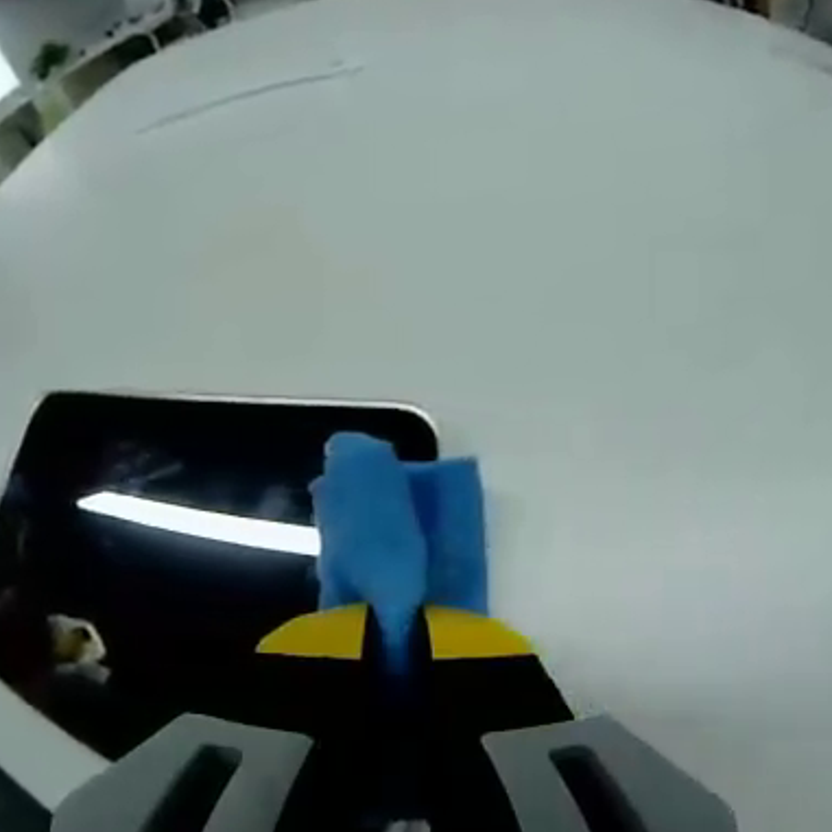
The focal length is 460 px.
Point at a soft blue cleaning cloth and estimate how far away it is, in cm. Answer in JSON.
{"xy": [398, 523], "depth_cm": 10.9}
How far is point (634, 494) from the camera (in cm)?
13.3
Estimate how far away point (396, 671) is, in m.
0.09
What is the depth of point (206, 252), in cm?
24.9
